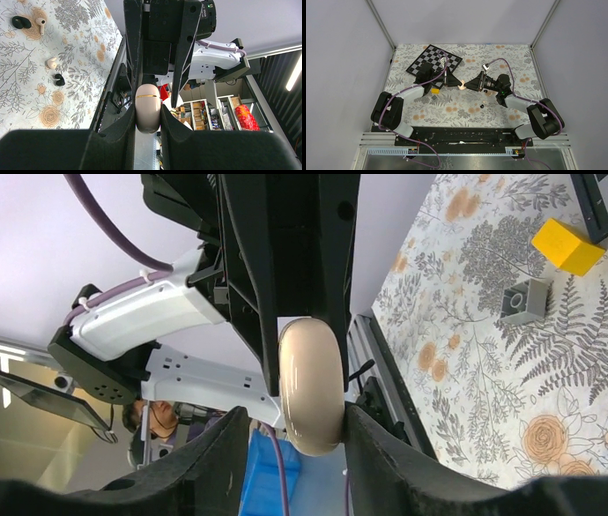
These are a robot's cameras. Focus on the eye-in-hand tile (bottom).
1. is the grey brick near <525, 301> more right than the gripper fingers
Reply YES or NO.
YES
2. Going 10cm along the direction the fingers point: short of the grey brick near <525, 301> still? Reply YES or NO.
YES
